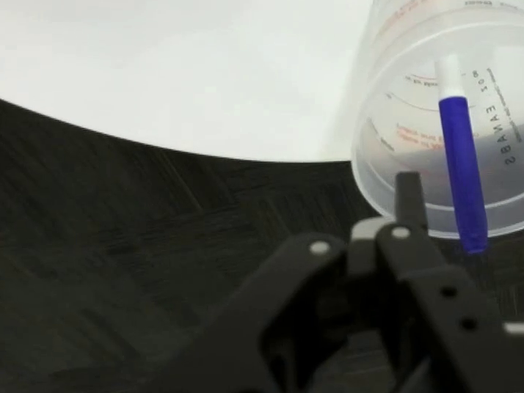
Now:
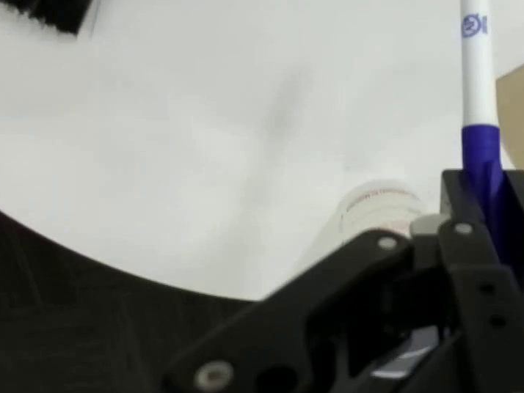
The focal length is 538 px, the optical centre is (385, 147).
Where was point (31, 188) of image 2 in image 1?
out of view
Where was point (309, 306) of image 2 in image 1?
on the gripper
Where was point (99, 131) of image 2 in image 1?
out of view
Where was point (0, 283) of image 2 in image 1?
[161, 194]
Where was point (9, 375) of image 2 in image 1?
[194, 273]
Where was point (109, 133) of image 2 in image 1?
out of view
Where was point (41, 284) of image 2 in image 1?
[194, 191]
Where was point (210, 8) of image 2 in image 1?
out of view
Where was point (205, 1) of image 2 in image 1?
out of view
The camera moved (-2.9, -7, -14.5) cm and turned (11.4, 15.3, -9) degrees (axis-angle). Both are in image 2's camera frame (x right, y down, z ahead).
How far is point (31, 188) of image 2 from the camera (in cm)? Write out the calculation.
Match in image 1: out of view, so can't triangulate
Estimated depth ≈ 35.1 cm
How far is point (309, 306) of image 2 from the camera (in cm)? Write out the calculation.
Match in image 1: it moves with the camera, so can't triangulate
Estimated depth ≈ 9.9 cm
